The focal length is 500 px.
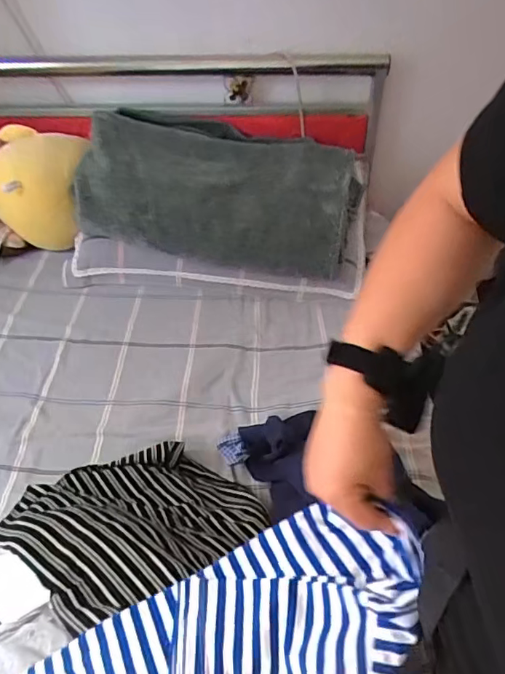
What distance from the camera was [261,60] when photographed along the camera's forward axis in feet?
4.054

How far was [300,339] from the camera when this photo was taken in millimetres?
1058

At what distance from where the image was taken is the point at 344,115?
129.6 cm

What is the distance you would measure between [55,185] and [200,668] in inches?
40.38

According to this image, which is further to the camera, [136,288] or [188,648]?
[136,288]

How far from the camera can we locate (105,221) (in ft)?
3.736

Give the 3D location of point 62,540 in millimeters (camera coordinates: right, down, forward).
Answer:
(-228, 244, 602)

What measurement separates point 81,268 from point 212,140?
457mm

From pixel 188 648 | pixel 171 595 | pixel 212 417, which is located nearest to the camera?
pixel 188 648

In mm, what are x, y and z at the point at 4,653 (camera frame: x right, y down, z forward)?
(-262, 335, 531)

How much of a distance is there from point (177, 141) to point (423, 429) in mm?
1049

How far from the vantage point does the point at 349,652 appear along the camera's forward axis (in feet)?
1.392

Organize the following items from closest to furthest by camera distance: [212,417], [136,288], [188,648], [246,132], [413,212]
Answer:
[413,212], [188,648], [212,417], [136,288], [246,132]

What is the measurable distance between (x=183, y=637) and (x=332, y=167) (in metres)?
1.012

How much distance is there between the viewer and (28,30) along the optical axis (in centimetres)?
134.0

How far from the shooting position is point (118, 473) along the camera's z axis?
30.63 inches

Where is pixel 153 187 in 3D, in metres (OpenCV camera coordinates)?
(-0.231, -0.348, 1.168)

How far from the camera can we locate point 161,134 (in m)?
1.269

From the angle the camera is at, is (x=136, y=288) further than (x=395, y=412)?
Yes

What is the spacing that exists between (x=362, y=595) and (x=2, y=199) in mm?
1107

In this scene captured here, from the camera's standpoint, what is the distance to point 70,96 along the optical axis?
4.389 ft

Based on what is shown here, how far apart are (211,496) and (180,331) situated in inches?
15.92
